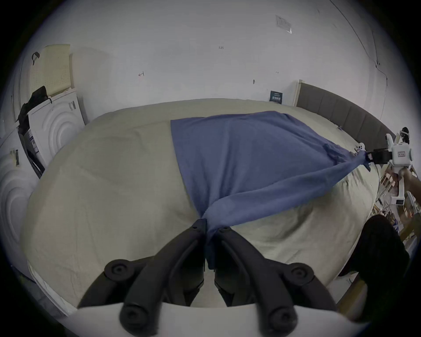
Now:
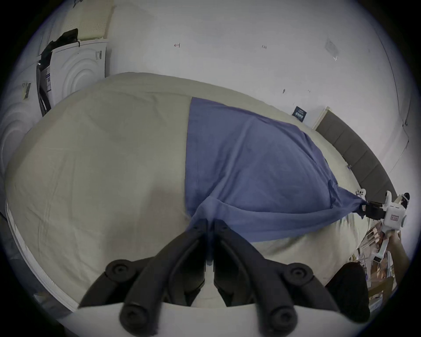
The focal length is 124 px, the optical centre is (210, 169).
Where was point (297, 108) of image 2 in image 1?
[272, 92]
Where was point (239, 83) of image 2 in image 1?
[210, 89]
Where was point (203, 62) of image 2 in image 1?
[170, 82]
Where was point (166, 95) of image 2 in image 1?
[147, 127]
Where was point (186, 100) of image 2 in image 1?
[165, 126]
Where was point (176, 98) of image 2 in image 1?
[156, 126]
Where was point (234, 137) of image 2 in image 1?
[218, 145]
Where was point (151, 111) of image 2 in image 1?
[137, 146]
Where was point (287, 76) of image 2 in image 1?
[251, 66]
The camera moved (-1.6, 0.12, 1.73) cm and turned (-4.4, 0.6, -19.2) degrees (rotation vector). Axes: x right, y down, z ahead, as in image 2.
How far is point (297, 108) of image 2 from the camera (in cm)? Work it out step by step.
In image 1: (272, 92)
Lens distortion: too large to triangulate
Estimated depth ≈ 96.0 cm
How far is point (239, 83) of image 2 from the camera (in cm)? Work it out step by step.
In image 1: (210, 89)
Lens distortion: too large to triangulate
Estimated depth ≈ 84.1 cm
